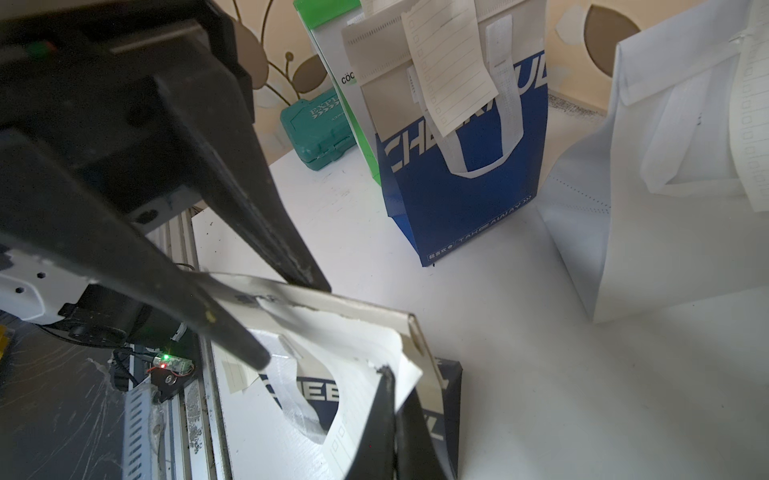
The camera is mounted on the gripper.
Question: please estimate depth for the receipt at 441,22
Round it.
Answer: 22 centimetres

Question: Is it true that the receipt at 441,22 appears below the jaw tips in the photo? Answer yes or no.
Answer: no

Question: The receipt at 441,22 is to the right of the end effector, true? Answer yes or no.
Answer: yes

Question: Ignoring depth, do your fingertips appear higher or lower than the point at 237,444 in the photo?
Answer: higher

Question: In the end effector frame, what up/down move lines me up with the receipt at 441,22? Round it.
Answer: 13 centimetres up

